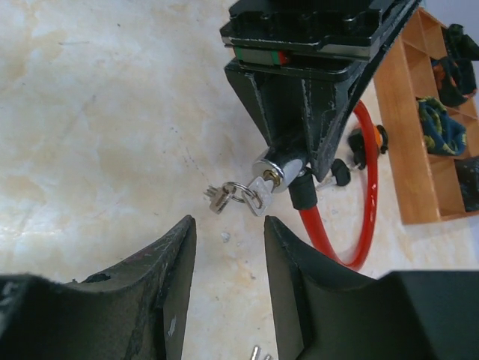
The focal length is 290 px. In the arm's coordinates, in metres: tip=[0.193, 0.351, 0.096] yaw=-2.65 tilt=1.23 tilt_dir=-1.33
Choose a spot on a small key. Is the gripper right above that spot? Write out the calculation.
Small key: pixel (258, 199)
Going straight down, the gripper lands at: (166, 235)
Gap right in the picture ≈ 0.010 m
Gap up in the picture ≈ 0.012 m
Picture right, in the arm's axes = (cos(yaw), sin(yaw)) = (cos(-2.65), sin(-2.65)) = (-0.882, -0.472)
Picture up, in the arm's axes = (-sin(yaw), cos(yaw)) = (0.472, -0.882)
Move = gap right · picture right + gap up · picture up = 0.010 · (-0.882, -0.472) + 0.012 · (0.472, -0.882) = (-0.003, -0.015) m
Goal = tip + move = (0.193, 0.351) + (-0.003, -0.015) = (0.190, 0.336) m
Length of the move = √((-0.003)² + (-0.015)²) = 0.015 m
Lined up (within 0.02 m)? 0.015 < 0.02, so yes
